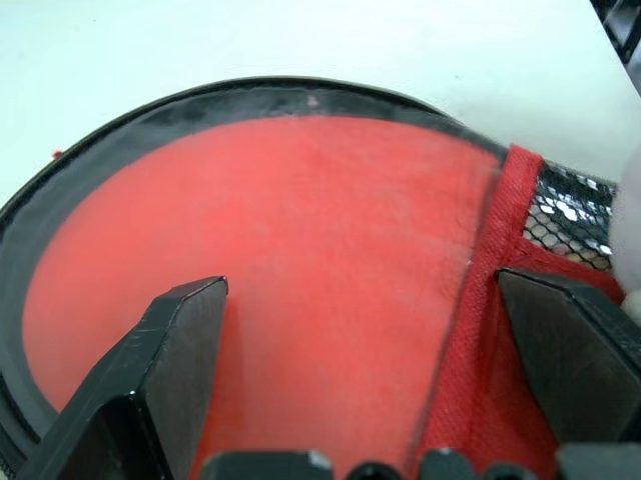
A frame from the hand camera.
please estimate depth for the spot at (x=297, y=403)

approx. 9.5 centimeters

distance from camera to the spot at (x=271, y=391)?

approx. 9.6 centimeters

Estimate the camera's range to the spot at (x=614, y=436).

approx. 6.4 centimeters

